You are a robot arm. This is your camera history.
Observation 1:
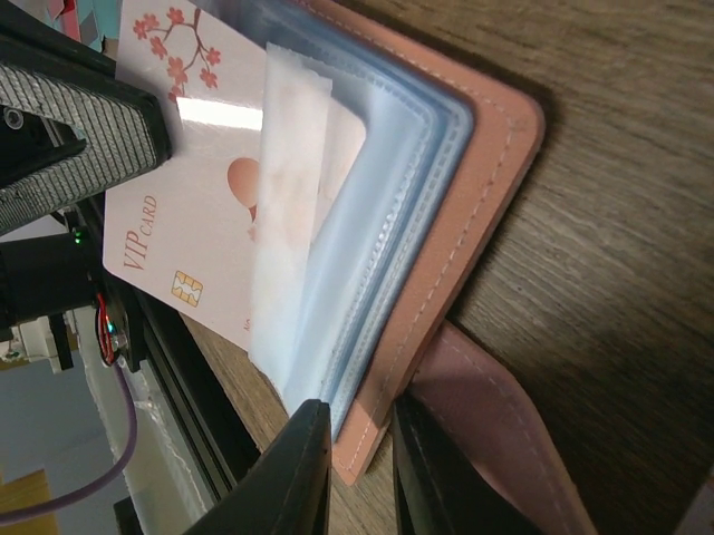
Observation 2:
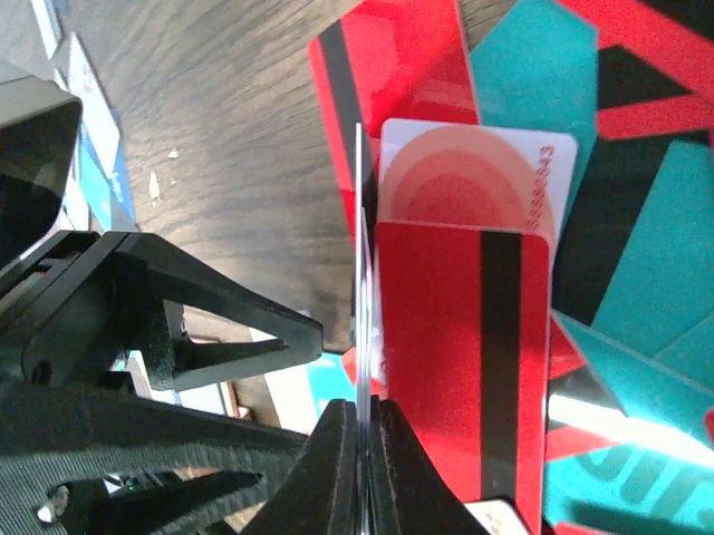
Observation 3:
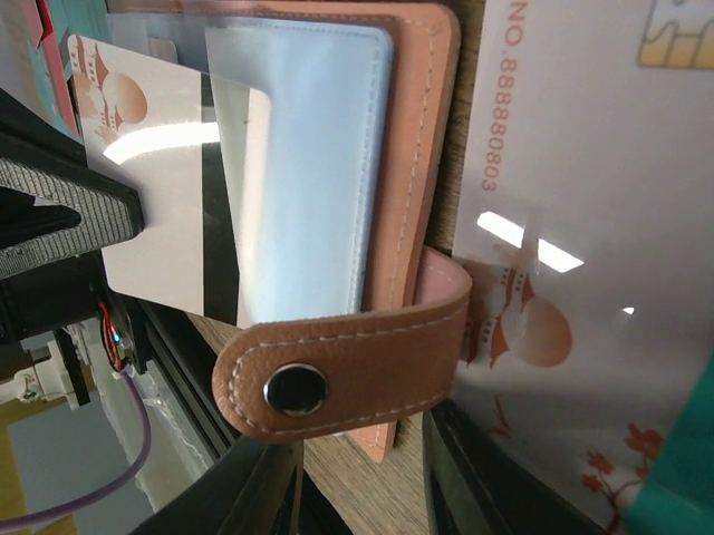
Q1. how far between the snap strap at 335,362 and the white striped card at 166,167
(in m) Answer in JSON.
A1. {"answer_m": 0.09}

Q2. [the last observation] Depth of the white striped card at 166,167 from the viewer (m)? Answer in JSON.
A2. {"answer_m": 0.12}

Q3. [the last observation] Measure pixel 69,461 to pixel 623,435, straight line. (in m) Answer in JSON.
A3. {"answer_m": 4.01}

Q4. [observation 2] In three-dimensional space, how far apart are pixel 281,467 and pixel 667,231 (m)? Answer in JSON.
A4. {"answer_m": 0.10}

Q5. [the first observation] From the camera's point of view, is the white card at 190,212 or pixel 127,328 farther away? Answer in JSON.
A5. {"answer": "pixel 127,328"}

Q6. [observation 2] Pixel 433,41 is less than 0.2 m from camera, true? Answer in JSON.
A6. {"answer": true}

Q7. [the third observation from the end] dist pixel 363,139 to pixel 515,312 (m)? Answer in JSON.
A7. {"answer_m": 0.04}

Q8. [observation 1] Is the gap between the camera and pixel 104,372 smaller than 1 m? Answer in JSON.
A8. {"answer": true}

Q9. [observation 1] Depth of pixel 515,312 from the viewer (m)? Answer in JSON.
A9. {"answer_m": 0.07}

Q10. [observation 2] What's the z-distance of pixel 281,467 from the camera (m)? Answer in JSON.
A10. {"answer_m": 0.12}

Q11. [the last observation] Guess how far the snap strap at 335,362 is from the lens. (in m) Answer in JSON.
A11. {"answer_m": 0.07}

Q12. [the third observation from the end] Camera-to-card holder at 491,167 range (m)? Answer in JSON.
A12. {"answer_m": 0.06}

